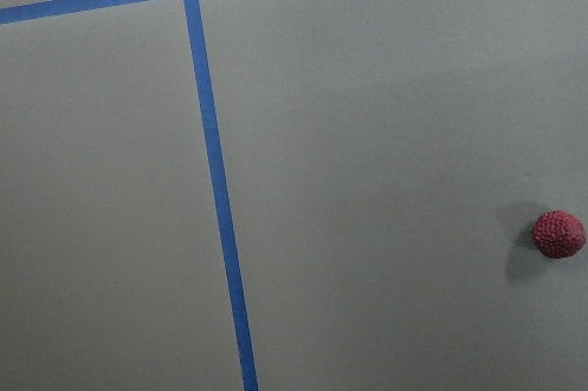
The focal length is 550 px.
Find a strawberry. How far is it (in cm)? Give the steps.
Pixel: (557, 232)
Opposite edges: (559, 210), (559, 259)
Size in the image = 259 - 210 = 49 px
Actual size ≈ 3.1 cm
Distance = focal length · actual size / size in the image = 550 · 3.1 / 49 = 34.8 cm
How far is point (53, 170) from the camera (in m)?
0.373
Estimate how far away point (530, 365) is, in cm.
38.1
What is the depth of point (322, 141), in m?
0.370
